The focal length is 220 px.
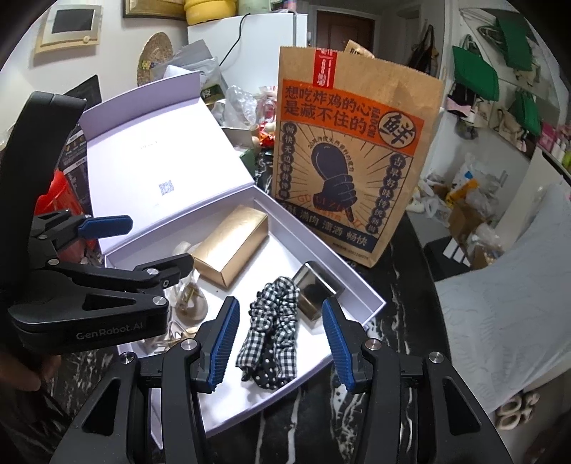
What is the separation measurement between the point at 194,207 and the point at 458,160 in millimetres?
2089

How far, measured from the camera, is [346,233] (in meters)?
0.250

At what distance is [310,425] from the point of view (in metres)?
0.146

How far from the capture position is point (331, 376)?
178 millimetres

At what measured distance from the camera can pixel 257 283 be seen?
247 millimetres

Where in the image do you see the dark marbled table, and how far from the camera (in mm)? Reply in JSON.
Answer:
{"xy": [403, 264], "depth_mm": 269}

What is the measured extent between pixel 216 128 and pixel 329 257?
0.839ft

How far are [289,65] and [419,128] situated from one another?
0.128 metres

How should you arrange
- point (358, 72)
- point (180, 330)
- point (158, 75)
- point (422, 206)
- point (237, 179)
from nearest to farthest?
1. point (358, 72)
2. point (180, 330)
3. point (237, 179)
4. point (158, 75)
5. point (422, 206)

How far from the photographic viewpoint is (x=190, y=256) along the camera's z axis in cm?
14.8

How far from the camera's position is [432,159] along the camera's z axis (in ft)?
4.780

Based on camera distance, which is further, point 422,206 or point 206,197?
point 422,206

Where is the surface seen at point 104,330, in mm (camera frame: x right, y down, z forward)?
(-79, 39, 69)

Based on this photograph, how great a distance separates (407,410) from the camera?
0.472ft

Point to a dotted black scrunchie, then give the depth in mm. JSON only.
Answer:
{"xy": [266, 367], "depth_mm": 159}

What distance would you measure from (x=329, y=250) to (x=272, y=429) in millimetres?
180

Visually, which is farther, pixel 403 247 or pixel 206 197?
pixel 403 247

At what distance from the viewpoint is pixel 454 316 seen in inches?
17.87

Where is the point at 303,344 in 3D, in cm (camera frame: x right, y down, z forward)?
(2.2, 9.9, 19.9)
